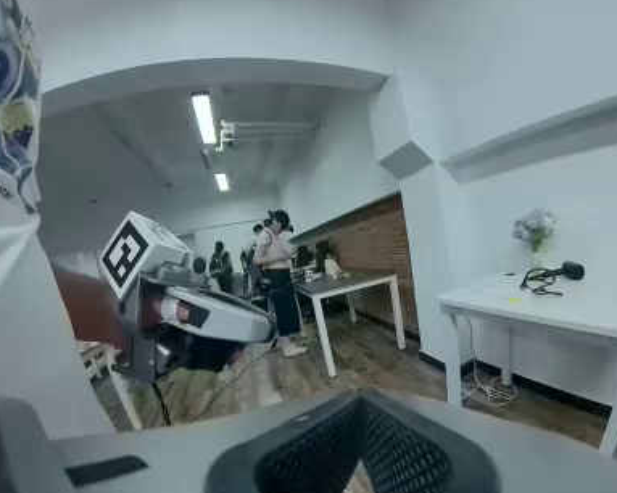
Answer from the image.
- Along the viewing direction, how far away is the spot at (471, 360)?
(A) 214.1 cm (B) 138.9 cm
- B
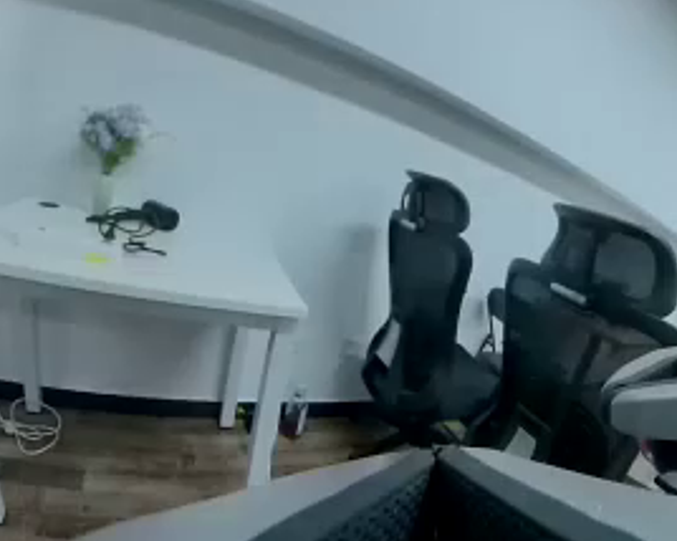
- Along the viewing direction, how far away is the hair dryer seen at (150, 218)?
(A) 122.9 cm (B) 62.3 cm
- A
